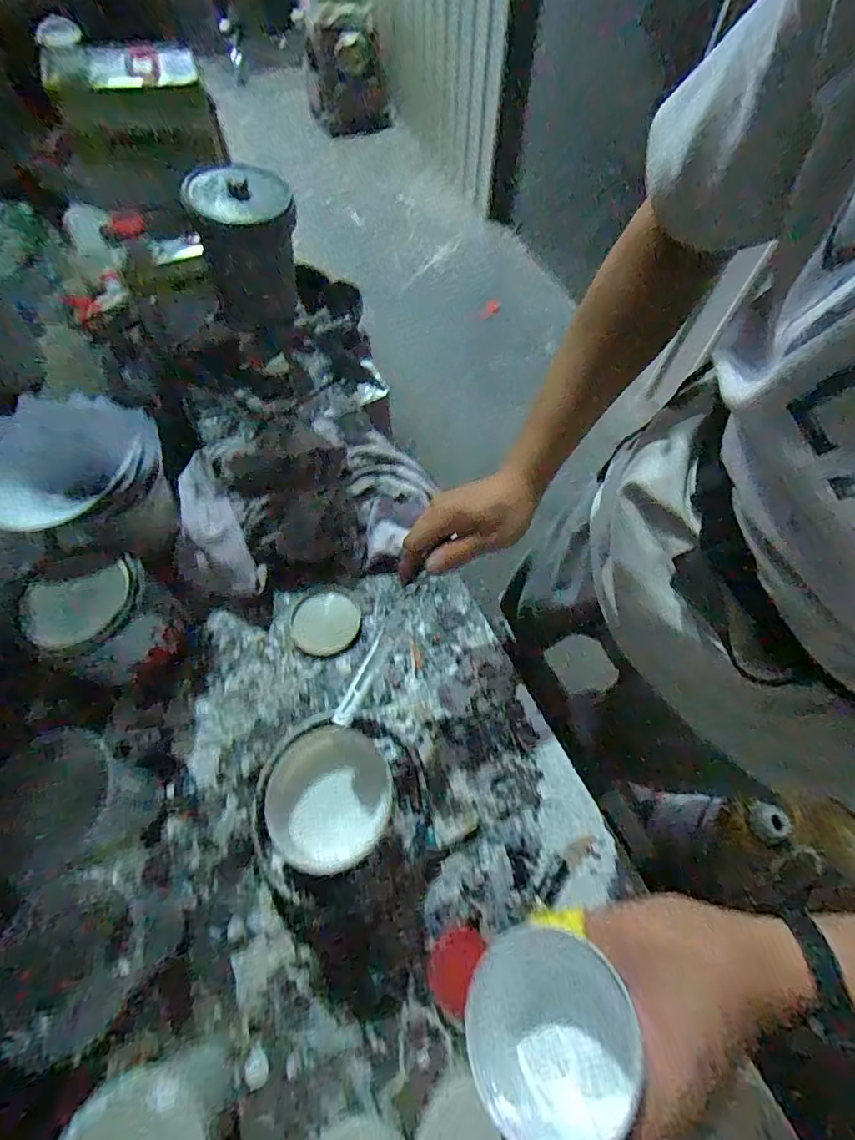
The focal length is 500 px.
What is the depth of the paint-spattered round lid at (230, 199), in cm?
46.5
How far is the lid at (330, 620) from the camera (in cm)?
58.3
